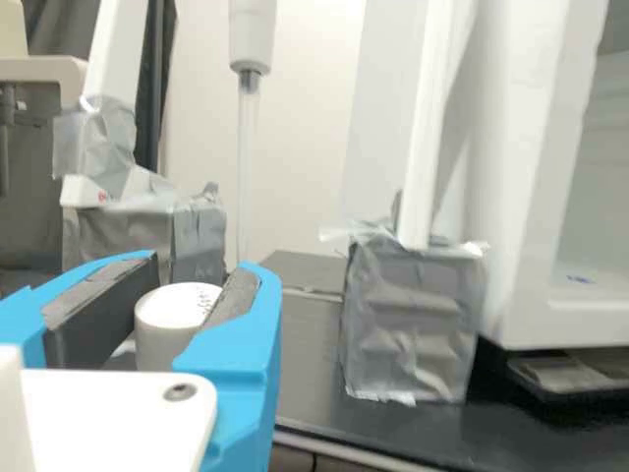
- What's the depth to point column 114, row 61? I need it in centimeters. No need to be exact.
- Approx. 36 centimeters.
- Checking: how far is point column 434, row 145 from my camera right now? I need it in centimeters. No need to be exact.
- Approx. 30 centimeters.
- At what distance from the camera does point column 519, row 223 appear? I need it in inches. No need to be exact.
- Approx. 12 inches.
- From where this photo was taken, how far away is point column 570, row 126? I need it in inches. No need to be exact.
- Approx. 12 inches.
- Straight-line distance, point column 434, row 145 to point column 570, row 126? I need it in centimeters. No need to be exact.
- Approx. 9 centimeters.
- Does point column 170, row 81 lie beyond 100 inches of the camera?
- No.
